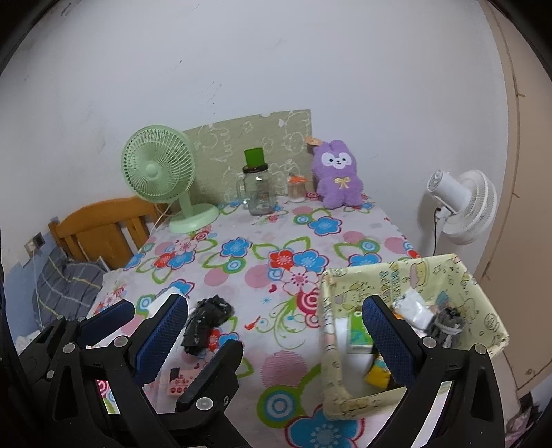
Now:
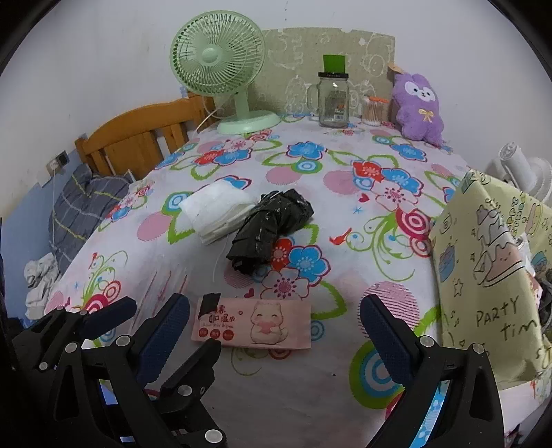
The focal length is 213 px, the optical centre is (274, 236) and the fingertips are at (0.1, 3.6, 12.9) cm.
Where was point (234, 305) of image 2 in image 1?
[188, 373]
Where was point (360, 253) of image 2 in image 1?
[264, 333]
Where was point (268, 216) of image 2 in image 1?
[200, 320]
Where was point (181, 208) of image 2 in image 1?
[149, 310]
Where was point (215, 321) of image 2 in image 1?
[178, 383]
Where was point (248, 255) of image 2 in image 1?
[191, 344]
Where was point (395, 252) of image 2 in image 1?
[291, 329]
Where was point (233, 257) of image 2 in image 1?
[184, 345]
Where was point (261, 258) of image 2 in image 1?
[199, 346]
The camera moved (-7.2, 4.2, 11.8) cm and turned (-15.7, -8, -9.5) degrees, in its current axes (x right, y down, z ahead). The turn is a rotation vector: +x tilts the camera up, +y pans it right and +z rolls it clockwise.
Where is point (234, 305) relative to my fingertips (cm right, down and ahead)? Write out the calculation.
Match in image 1: (188, 373)
Lens distortion: too large to triangulate
Depth by eye: about 16.1 cm
Right of the camera: about -3.2 cm
Down from the camera: about 5.5 cm
Offset = (right, down, depth) - fingertips = (-3.2, 5.5, 16.1) - (0.1, 3.6, 12.9) = (-3.3, 1.9, 3.2) cm
Is that point where the fingertips would close? no
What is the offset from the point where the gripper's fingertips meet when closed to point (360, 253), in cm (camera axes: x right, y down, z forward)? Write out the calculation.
Match in image 1: (264, 333)
Lens distortion: too large to triangulate
Depth by eye: about 19.5 cm
Right of the camera: about 8.4 cm
Down from the camera: about 1.6 cm
Offset = (right, down, depth) - fingertips = (8.4, 1.6, 19.5) - (0.1, 3.6, 12.9) = (8.3, -2.0, 6.6) cm
Is that point where the fingertips would close? no
